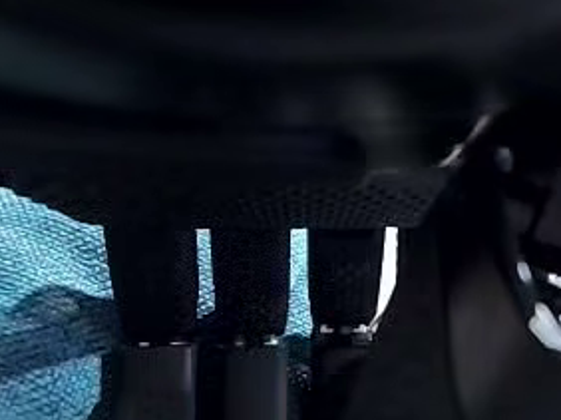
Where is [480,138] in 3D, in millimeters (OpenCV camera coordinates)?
(23, -8, 68)

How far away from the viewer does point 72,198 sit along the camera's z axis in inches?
3.19

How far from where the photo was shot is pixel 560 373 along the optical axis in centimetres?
5.2

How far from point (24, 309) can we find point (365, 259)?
61 mm

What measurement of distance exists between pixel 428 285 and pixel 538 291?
0.041 ft

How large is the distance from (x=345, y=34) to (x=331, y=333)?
0.068 m

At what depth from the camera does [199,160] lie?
7.1 cm

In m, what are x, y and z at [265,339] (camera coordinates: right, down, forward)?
(-0.003, 0.025, 0.114)

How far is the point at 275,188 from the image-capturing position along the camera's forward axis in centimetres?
7.9

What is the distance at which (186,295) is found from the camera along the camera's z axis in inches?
4.22

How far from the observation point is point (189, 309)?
109 mm

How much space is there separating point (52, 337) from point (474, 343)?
7.7 centimetres

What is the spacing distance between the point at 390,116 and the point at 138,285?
0.056 meters

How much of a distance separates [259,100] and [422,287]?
0.027 metres

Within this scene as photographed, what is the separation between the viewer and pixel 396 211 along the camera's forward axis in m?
0.084

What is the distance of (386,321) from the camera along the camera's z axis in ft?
0.238

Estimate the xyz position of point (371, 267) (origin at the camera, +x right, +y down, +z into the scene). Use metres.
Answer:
(0.017, 0.011, 0.109)

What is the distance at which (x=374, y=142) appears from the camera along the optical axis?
69 millimetres
